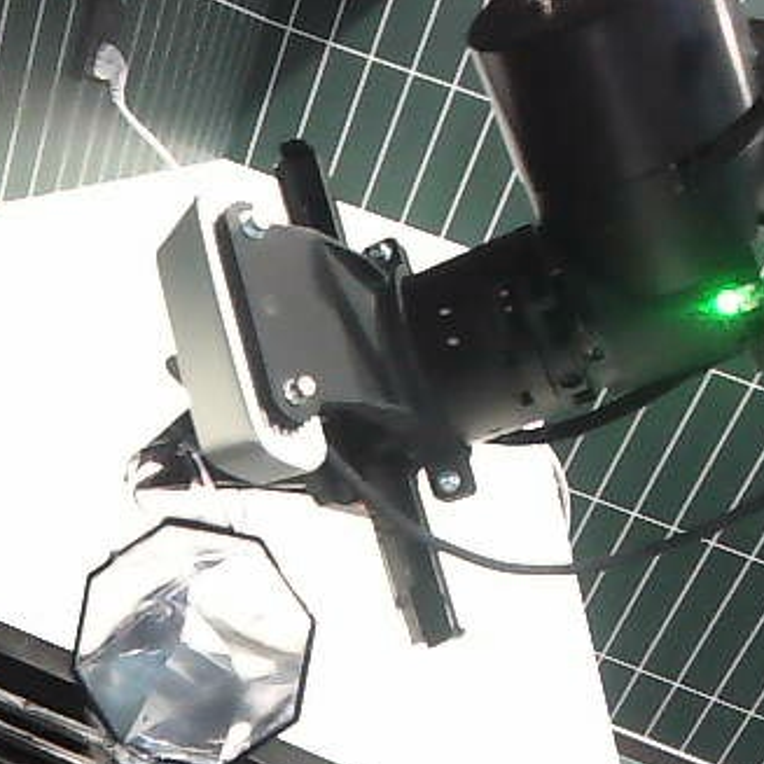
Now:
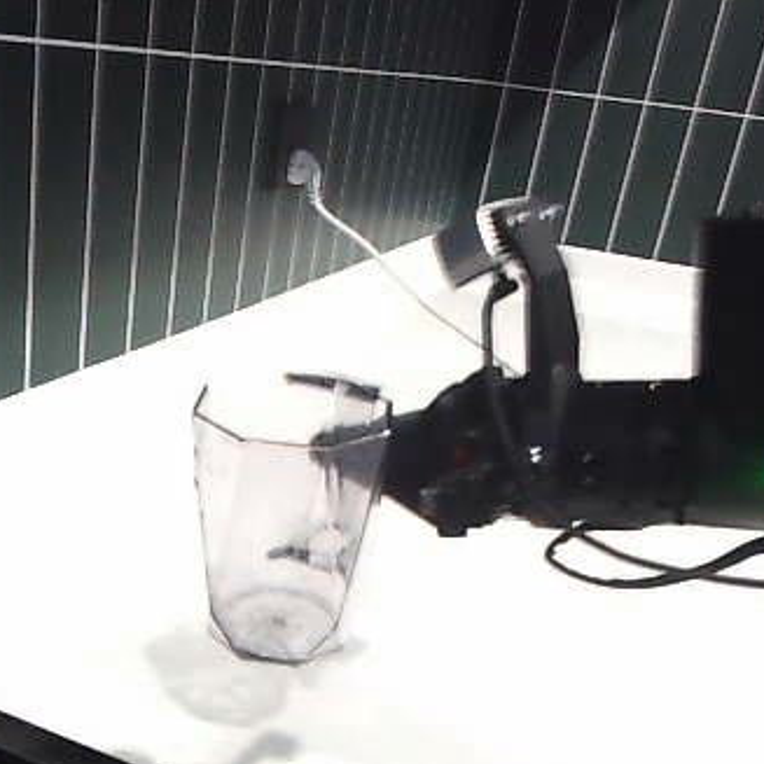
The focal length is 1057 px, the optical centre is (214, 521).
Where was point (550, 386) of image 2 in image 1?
moved
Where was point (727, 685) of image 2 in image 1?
[471, 582]
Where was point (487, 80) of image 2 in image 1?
[272, 20]
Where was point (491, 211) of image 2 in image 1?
moved
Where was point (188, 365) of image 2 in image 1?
out of view
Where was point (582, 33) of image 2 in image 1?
out of view
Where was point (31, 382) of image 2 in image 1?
out of view
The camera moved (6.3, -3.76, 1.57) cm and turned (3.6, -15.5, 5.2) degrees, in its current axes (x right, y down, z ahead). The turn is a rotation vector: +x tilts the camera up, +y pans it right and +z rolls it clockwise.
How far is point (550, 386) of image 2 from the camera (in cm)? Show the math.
Match in image 1: it moved, so can't triangulate
Estimated depth ≈ 41.0 cm
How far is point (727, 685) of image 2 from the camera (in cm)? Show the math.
Match in image 1: (471, 582)
Lens distortion: small
With the camera's turn undone = (471, 582) rotated by (-3.6, 15.5, -5.2) degrees = (815, 620)
Disparity in x = 815 − 727 = 88 px
Pixels from centre = 815 − 214 = 601 px
Depth = (focal length × move right − pixels from centre × move ahead) / disparity = (1057 × 6.3 − 601 × 1.57) / 88 = (6659.1 − 943.57) / 88 = 5715.53 / 88 = 64.9 cm
